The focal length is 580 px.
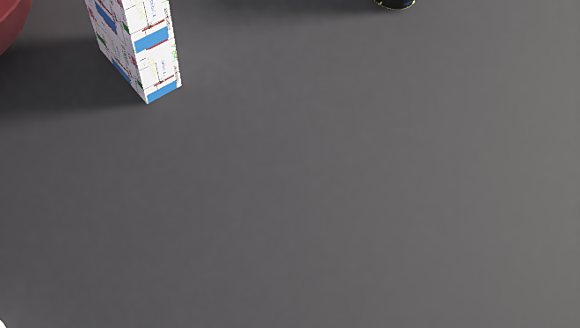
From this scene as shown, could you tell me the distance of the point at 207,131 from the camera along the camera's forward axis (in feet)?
1.798

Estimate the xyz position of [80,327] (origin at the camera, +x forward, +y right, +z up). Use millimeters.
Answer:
(447, -159, -124)

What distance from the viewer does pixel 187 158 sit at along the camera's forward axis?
1.742 ft

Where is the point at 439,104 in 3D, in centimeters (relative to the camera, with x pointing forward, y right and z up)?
(58.4, 15.2, 6.1)

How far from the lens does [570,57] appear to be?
2.068 feet

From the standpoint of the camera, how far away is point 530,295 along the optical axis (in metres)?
0.481

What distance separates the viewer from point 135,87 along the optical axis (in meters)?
0.559

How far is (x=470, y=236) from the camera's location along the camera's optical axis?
0.507m

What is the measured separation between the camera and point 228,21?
623mm

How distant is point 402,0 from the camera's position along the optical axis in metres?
0.633

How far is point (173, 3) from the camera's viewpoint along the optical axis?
631 millimetres

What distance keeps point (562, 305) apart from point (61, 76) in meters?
0.503

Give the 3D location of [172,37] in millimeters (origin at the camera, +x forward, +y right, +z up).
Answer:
(516, -102, 110)
